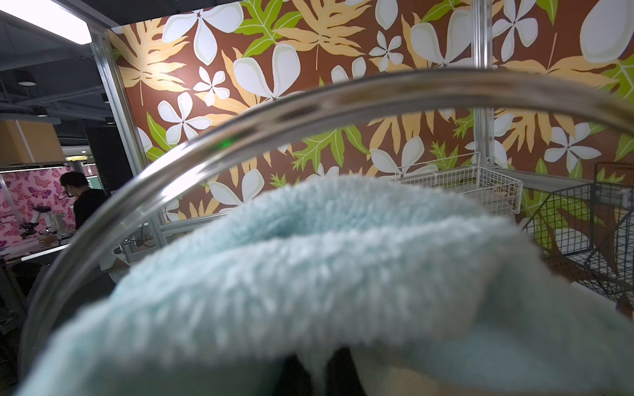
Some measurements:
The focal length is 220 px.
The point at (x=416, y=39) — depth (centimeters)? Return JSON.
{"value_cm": 64.2}

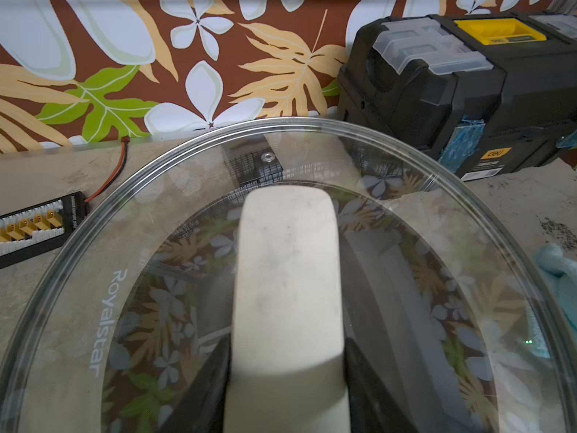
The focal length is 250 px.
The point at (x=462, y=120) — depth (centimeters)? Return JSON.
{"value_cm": 29.3}

